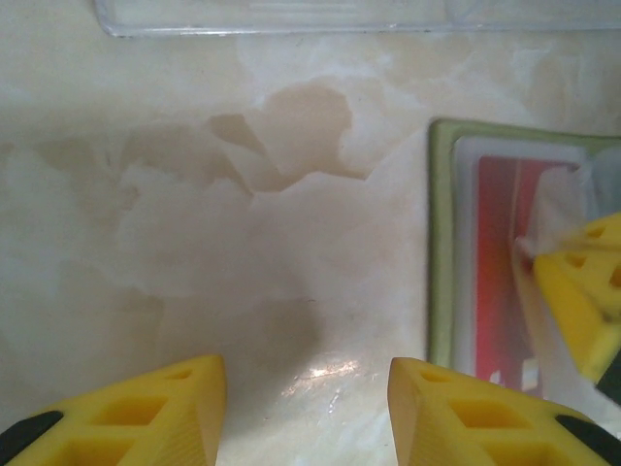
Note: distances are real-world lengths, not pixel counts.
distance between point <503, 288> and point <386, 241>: 5 cm
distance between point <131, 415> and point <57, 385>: 2 cm
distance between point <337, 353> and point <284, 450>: 3 cm
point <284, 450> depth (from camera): 11 cm
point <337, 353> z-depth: 11 cm
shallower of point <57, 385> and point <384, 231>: point <57, 385>
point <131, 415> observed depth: 7 cm
